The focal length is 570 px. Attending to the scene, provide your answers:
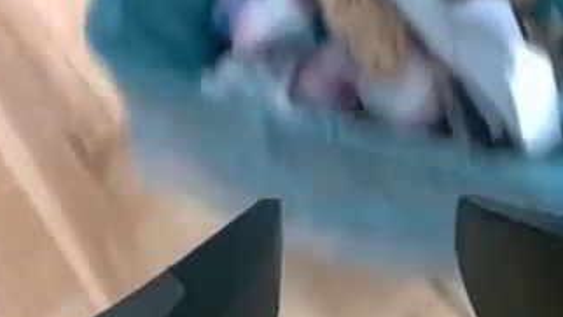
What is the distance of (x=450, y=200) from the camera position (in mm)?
182

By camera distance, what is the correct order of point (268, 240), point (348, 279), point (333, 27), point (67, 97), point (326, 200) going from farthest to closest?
1. point (67, 97)
2. point (348, 279)
3. point (333, 27)
4. point (326, 200)
5. point (268, 240)

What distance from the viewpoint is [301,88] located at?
26.6cm

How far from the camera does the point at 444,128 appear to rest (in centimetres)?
23.6

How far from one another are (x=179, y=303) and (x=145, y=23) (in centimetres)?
17.6

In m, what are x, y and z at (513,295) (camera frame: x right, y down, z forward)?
(0.033, 0.019, 0.079)

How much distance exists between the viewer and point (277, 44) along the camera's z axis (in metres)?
0.259

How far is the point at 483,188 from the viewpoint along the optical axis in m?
0.172

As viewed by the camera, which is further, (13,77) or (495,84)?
(13,77)

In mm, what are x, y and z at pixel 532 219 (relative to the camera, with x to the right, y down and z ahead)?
(38, 9, 83)

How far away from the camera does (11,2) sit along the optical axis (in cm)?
47.6

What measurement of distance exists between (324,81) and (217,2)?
6.1 centimetres

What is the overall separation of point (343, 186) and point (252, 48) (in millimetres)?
91

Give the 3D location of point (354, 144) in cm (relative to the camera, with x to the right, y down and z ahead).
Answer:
(2.4, -0.5, 18.4)

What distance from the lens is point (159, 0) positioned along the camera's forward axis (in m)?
0.229

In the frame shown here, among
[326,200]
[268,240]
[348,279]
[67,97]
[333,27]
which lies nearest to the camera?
[268,240]

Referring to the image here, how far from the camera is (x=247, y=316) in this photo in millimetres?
82

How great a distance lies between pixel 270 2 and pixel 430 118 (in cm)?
8.9

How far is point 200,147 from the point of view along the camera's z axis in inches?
8.50

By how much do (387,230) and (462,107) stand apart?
6.5 cm

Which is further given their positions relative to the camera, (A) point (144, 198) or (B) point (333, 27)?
(A) point (144, 198)

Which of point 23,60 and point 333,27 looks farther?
point 23,60

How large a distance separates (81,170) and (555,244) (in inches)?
15.48
